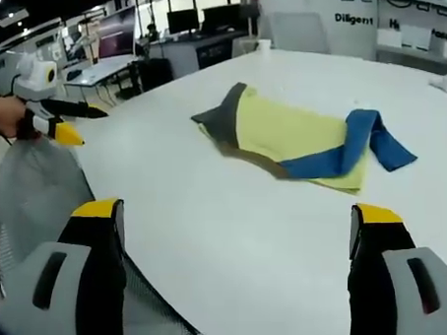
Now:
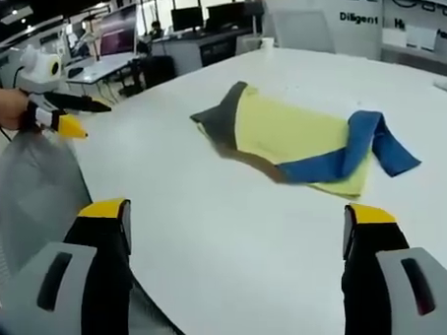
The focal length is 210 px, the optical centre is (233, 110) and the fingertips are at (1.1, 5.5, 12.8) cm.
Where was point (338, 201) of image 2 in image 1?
[340, 197]
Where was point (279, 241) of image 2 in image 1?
[283, 236]
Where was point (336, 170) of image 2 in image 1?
[336, 166]
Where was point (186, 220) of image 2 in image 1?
[190, 217]
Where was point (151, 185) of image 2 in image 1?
[151, 185]
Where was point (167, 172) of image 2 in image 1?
[170, 172]
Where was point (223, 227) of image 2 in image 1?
[228, 223]
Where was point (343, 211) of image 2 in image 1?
[350, 211]
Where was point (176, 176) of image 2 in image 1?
[179, 176]
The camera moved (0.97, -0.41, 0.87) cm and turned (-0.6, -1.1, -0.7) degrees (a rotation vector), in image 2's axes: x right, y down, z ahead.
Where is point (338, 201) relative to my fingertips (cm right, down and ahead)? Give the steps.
In image 1: (340, 197)
Lens distortion: too large to triangulate
Depth by eye ≈ 25.2 cm
Right of the camera ≈ 14.9 cm
Down from the camera ≈ 13.0 cm
Offset = (right, down, depth) − fingertips = (14.9, 13.0, 25.2) − (1.1, 5.5, 12.8) = (13.8, 7.5, 12.4) cm
Would closing now pinch that exact spot? no
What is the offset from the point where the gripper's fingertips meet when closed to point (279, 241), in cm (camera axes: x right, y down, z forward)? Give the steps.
In image 1: (283, 236)
Lens distortion: too large to triangulate
Depth by eye ≈ 21.5 cm
Right of the camera ≈ 5.6 cm
Down from the camera ≈ 16.1 cm
Offset = (right, down, depth) − fingertips = (5.6, 16.1, 21.5) − (1.1, 5.5, 12.8) = (4.5, 10.6, 8.7) cm
Would closing now pinch that exact spot? no
